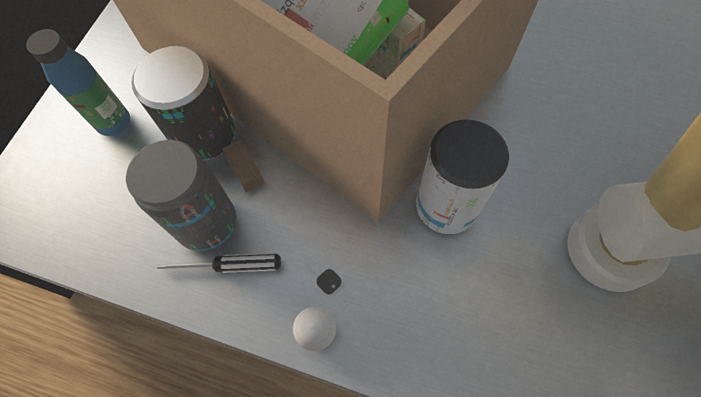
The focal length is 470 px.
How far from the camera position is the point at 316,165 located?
19.45 inches

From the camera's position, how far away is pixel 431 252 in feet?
1.60

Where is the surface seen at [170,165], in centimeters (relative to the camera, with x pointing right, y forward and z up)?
(-15.1, 39.7, 2.7)

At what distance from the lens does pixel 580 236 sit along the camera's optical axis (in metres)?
0.46

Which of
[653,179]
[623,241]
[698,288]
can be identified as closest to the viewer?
[653,179]

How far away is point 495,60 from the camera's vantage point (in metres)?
0.49

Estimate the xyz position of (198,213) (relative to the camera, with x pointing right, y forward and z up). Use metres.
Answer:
(-0.133, 0.417, -0.013)

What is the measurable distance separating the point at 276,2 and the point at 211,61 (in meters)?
0.15

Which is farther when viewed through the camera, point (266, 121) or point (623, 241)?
point (266, 121)

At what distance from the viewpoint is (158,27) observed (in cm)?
49.7

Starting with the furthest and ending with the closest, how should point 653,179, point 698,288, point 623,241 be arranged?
point 698,288 > point 623,241 > point 653,179

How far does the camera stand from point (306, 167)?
52.1 centimetres

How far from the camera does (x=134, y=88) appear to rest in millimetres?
445

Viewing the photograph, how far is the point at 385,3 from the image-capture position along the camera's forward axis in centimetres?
43.6

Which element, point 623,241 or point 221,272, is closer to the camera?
point 623,241

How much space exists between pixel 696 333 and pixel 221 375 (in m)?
0.88

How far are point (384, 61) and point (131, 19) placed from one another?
29.2 centimetres

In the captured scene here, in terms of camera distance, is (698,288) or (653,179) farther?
(698,288)

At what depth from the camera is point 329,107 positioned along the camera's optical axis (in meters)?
0.36

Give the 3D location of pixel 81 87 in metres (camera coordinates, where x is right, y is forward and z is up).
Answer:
(-0.270, 0.476, 0.112)

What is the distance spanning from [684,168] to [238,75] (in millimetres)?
371

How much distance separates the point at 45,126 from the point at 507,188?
53.7 centimetres

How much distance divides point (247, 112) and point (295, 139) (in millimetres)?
77
